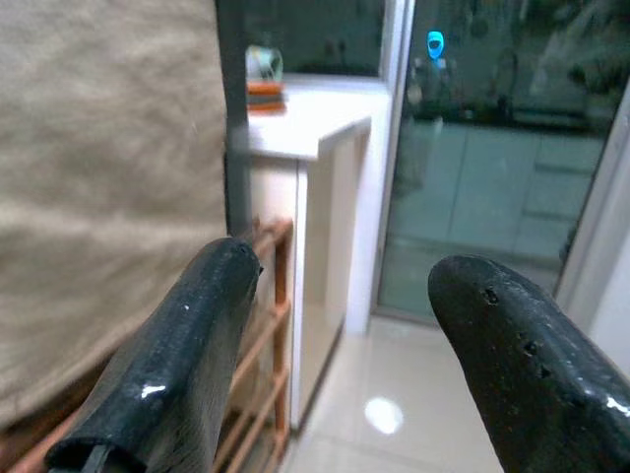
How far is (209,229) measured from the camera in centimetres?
49.7

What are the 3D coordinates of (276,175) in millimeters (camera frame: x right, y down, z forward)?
(-71, -105, 741)

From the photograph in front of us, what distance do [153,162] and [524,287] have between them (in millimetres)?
373

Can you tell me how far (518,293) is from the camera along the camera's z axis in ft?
0.234

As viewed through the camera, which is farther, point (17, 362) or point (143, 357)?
point (17, 362)

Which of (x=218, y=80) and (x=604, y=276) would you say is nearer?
(x=218, y=80)

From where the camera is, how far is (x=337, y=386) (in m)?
1.154

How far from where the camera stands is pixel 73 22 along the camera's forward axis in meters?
0.284

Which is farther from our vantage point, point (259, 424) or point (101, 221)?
point (259, 424)

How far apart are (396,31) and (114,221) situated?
0.947 meters

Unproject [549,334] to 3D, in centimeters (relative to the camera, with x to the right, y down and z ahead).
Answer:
(3.8, 1.6, 6.3)

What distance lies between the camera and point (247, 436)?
0.783 meters

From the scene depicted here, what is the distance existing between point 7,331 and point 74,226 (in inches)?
3.37

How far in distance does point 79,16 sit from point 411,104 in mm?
1088

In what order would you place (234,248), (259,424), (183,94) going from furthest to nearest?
(259,424), (183,94), (234,248)

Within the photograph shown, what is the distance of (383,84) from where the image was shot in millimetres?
1086

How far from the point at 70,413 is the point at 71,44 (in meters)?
0.297

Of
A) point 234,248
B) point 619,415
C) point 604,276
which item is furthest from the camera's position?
point 604,276

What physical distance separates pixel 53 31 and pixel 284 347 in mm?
704

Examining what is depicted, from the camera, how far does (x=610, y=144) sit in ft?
3.512

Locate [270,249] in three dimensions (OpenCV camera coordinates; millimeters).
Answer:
(-76, 31, 686)

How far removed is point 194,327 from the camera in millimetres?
63

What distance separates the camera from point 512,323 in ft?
0.226
